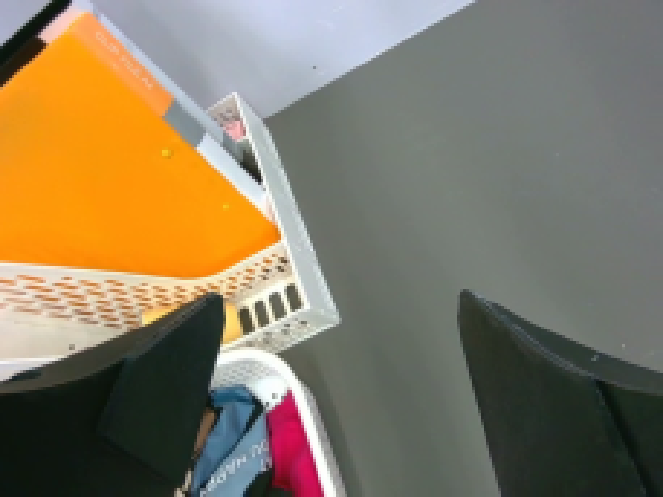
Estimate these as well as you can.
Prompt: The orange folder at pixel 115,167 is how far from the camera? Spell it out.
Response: Three hundred sixty-two millimetres

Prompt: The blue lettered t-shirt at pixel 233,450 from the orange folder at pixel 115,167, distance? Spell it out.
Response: Three hundred three millimetres

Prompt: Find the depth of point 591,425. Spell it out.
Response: Sixty-nine millimetres

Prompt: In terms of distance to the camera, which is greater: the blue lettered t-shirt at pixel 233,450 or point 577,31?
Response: Point 577,31

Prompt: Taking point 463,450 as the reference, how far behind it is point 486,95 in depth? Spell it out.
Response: One hundred seventeen millimetres

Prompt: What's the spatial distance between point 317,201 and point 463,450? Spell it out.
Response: Three hundred thirty-seven millimetres

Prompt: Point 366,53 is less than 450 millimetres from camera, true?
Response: No

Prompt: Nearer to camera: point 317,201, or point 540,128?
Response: Point 540,128

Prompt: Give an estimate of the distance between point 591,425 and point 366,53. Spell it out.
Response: Six hundred millimetres

